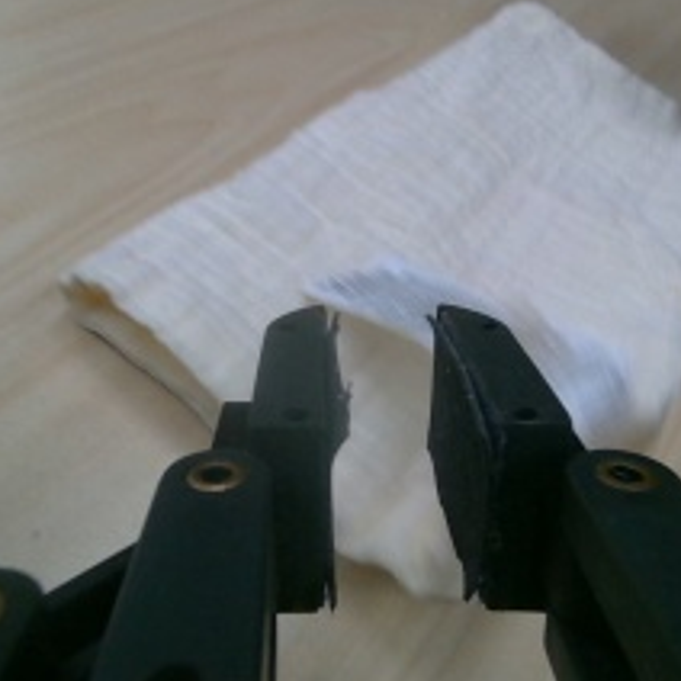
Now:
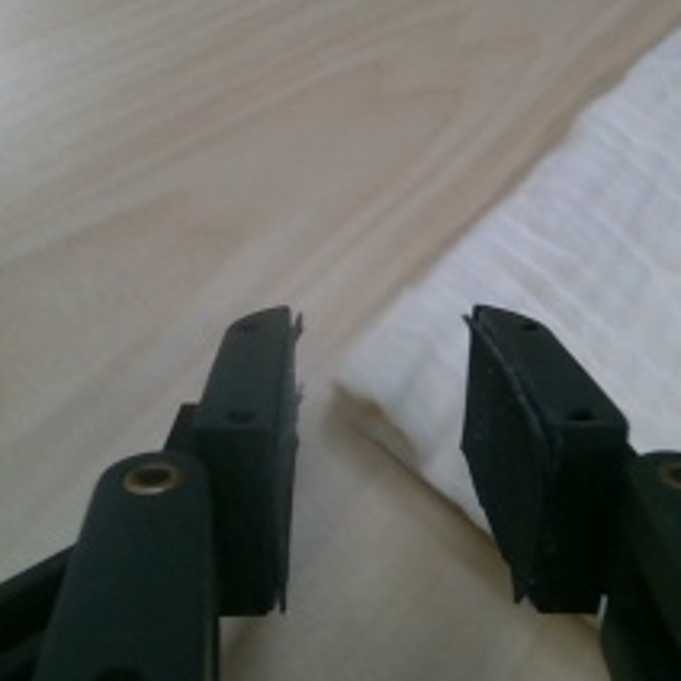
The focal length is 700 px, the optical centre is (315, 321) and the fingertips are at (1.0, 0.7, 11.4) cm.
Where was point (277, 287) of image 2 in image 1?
[40, 250]
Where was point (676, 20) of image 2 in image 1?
[388, 69]
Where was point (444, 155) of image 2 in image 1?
[188, 162]
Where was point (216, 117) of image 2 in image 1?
[10, 136]
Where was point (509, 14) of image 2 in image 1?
[258, 67]
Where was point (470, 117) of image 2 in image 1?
[213, 136]
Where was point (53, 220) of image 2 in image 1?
out of view
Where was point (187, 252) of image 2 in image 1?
out of view
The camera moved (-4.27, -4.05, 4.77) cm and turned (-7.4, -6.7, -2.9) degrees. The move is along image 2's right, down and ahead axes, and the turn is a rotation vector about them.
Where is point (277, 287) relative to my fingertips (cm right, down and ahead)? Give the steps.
In image 1: (40, 250)
Lens distortion: small
Corrected for the turn = (40, 250) rotated by (7.4, 6.7, 2.9) degrees = (132, 150)
Parallax in x = 132 − 277 = -145 px
Pixels from centre = 132 − 315 = -183 px
Depth = (focal length × move right − pixels from centre × move ahead) / parallax = (700 × (-4.27) − (-183) × 4.77) / (-145) = (-2989 − (-872.91)) / (-145) = -2116.09 / (-145) = 14.6 cm
Right of the camera = (x − centre x) × depth / focal length = (277 − 315) × 14.6 / 700 = -0.8 cm
Down from the camera = (y − centre y) × depth / focal length = (287 − 321) × 14.6 / 700 = -0.7 cm
Offset = (right, down, depth) − fingertips = (-0.8, -0.7, 14.6) − (1.0, 0.7, 11.4) = (-1.8, -1.4, 3.2) cm
Between the fingers? no
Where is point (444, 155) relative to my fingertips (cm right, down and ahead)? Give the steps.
In image 1: (188, 162)
Lens distortion: small
Corrected for the turn = (188, 162) rotated by (7.4, 6.7, 2.9) degrees = (279, 62)
Parallax in x = 279 − 444 = -165 px
Pixels from centre = 279 − 315 = -36 px
Depth = (focal length × move right − pixels from centre × move ahead) / parallax = (700 × (-4.27) − (-36) × 4.77) / (-165) = (-2989 − (-171.72)) / (-165) = -2817.28 / (-165) = 17.1 cm
Right of the camera = (x − centre x) × depth / focal length = (444 − 315) × 17.1 / 700 = 3.2 cm
Down from the camera = (y − centre y) × depth / focal length = (155 − 321) × 17.1 / 700 = -4.1 cm
Offset = (right, down, depth) − fingertips = (3.2, -4.1, 17.1) − (1.0, 0.7, 11.4) = (2.2, -4.8, 5.7) cm
Between the fingers? no
